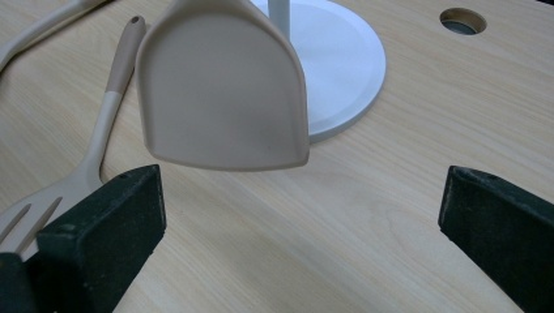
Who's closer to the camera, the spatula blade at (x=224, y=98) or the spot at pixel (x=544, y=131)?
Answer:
the spatula blade at (x=224, y=98)
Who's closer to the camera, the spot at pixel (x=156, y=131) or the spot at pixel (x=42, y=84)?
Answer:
the spot at pixel (x=156, y=131)
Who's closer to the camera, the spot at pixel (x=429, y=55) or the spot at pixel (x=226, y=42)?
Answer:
the spot at pixel (x=226, y=42)
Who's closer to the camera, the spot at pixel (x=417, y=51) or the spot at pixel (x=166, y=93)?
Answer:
the spot at pixel (x=166, y=93)
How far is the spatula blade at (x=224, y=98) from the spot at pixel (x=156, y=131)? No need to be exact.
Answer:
44 mm
